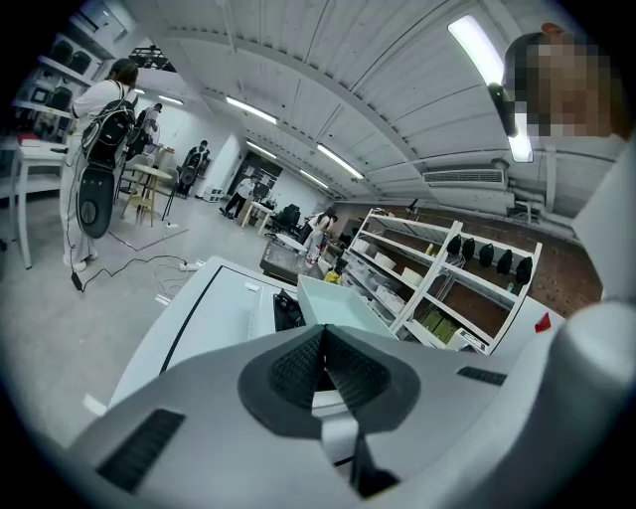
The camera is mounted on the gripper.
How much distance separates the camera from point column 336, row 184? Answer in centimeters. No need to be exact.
490 centimeters
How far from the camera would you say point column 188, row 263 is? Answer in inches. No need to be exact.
56 inches
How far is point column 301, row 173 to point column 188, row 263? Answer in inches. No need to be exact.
176 inches
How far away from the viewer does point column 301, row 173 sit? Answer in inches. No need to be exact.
186 inches
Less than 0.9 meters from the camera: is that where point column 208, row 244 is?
No
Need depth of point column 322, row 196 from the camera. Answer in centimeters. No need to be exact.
508 centimeters
